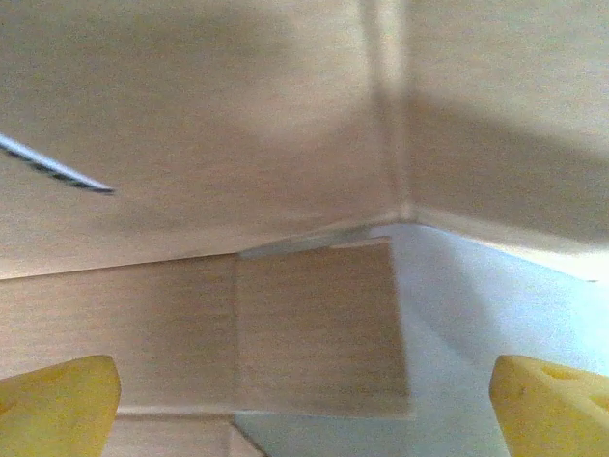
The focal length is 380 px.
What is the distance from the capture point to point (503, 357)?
89 millimetres

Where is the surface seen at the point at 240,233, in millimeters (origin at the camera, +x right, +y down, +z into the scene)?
(-18, 1, 108)

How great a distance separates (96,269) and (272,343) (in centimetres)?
7.2

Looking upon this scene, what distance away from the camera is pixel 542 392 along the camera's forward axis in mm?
75

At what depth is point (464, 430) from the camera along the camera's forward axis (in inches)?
3.79

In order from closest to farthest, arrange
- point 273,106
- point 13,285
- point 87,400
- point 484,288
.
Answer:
point 273,106, point 87,400, point 484,288, point 13,285

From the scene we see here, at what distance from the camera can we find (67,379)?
7.7cm

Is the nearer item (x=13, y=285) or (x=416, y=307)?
(x=416, y=307)

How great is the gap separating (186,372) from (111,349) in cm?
3.0

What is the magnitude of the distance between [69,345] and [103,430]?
58 mm

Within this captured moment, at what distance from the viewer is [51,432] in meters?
0.070

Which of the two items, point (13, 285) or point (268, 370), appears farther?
point (13, 285)

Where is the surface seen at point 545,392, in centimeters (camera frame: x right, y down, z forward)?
(4.8, 3.3, 7.4)

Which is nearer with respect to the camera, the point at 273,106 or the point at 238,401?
the point at 273,106

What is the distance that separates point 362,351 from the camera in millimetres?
106

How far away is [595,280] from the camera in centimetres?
9.6

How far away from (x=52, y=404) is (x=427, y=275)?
9.2 cm

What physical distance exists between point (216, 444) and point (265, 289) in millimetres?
48

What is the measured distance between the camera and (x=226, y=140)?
6.3 centimetres

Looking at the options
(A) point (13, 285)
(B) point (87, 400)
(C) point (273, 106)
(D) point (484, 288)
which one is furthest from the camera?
(A) point (13, 285)

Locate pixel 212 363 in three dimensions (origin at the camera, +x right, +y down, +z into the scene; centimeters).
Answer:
(-2.8, 4.2, 11.7)

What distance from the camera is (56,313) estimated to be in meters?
0.137

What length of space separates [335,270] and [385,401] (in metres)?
0.039
